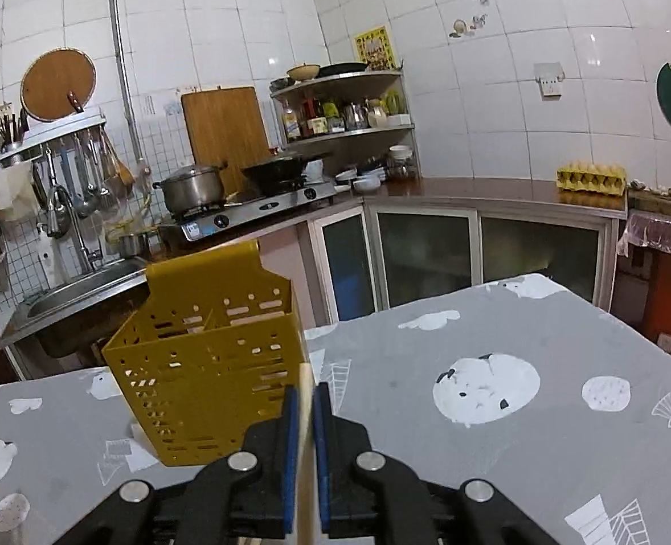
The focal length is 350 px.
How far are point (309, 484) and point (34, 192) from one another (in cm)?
154.9

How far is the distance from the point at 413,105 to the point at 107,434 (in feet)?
6.526

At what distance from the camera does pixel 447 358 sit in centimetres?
35.1

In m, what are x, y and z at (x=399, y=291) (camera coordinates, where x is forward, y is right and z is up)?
(1.637, 0.300, -0.088)

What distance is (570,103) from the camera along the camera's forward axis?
117.5 centimetres

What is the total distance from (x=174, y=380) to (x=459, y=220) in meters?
1.203

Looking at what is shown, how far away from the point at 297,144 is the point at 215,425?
1856 millimetres

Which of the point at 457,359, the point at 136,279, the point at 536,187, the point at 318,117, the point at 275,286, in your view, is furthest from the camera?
the point at 318,117

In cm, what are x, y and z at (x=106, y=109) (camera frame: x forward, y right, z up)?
(121.7, -100.6, 77.4)

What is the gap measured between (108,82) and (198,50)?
1.668ft

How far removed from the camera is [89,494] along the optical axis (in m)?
0.212

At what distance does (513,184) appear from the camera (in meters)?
1.385

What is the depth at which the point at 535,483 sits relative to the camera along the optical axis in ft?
0.615

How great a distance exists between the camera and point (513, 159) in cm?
150.6

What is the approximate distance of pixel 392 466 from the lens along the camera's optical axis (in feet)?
0.231

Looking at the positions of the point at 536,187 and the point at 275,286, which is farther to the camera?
the point at 536,187

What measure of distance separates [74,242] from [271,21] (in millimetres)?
1680

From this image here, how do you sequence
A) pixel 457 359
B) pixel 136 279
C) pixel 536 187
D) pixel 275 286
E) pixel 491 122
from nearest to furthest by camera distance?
1. pixel 275 286
2. pixel 457 359
3. pixel 136 279
4. pixel 536 187
5. pixel 491 122

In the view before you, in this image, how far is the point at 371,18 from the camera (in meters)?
1.696

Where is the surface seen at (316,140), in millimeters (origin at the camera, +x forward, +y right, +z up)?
(1801, -92, 711)

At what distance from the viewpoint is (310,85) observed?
5.591 ft
